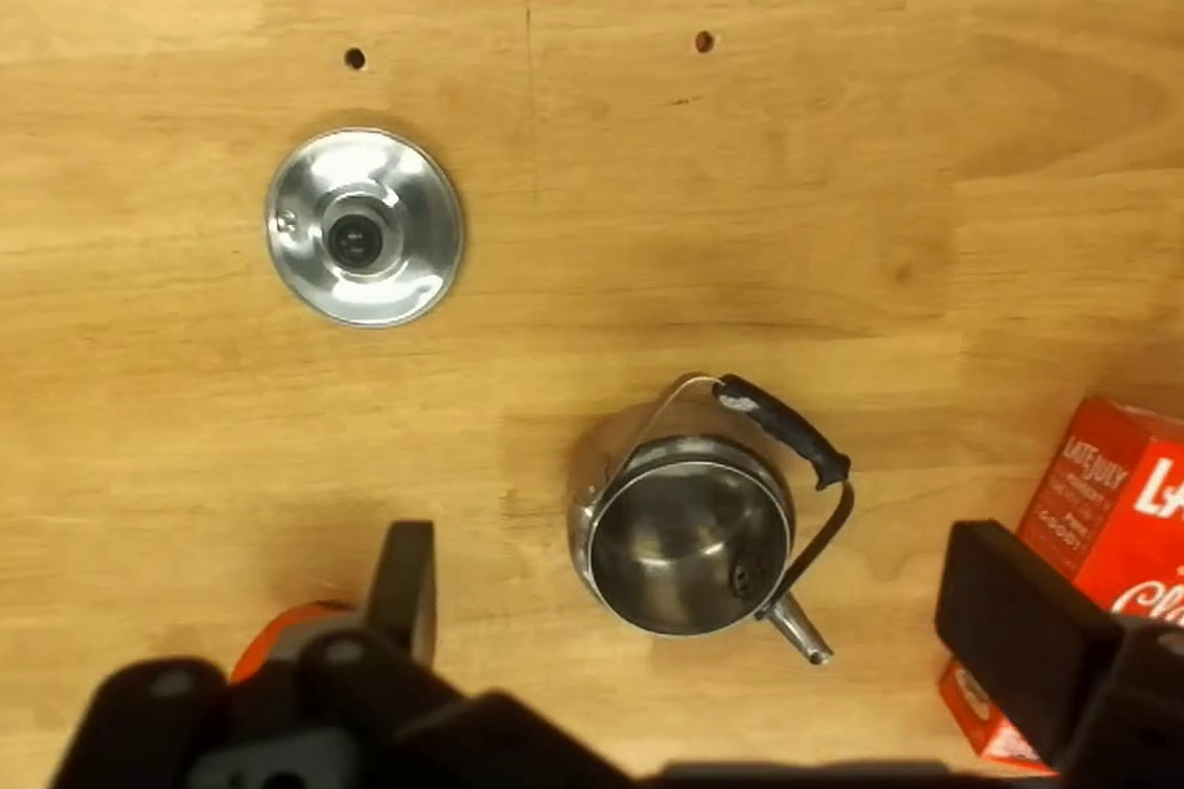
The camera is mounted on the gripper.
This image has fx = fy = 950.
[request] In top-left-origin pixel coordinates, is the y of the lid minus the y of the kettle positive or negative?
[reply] Negative.
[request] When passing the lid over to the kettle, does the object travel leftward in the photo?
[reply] No.
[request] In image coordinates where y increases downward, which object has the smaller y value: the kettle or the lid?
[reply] The lid.
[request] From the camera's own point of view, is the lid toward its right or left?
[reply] Left.
